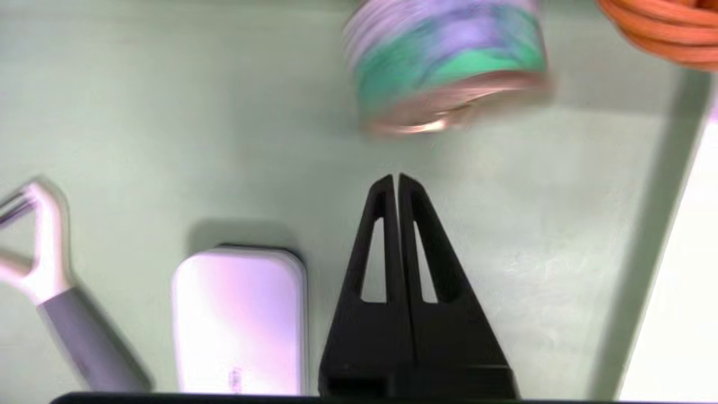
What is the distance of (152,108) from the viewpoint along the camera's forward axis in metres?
0.177

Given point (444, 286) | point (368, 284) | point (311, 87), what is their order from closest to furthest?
point (444, 286) < point (311, 87) < point (368, 284)

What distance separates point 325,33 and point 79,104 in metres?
0.130

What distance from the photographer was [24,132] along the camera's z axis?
0.619 feet

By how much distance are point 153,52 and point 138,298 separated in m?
0.134

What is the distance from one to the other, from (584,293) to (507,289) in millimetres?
36

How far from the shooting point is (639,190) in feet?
0.527

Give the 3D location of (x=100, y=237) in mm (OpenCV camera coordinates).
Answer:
(-145, 18, 199)

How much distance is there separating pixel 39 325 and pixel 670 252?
13.71 inches

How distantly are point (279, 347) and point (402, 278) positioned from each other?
10.9cm

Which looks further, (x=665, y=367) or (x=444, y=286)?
(x=665, y=367)

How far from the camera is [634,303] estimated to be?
171mm

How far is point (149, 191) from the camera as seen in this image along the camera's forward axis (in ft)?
0.619

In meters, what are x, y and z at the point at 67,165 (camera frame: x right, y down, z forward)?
(-0.156, -0.021, 0.191)

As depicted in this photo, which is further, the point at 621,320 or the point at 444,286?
the point at 621,320

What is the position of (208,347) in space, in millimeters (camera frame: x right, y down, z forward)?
(-73, 68, 172)

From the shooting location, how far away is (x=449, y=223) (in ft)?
0.573

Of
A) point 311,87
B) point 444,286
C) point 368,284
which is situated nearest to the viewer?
point 444,286

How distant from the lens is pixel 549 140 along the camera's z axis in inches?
6.30

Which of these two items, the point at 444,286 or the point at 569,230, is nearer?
the point at 444,286

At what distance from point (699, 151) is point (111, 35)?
0.881ft

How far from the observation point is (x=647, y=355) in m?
0.182

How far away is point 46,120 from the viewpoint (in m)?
0.186
